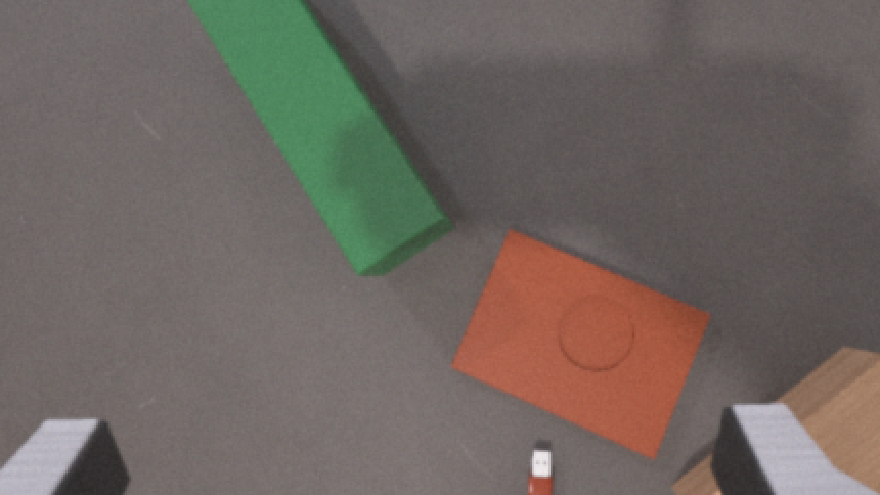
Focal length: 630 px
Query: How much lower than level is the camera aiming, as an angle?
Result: ~83°
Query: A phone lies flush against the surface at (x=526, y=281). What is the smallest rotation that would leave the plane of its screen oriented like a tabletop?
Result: ~0°
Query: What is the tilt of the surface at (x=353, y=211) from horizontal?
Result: ~0°
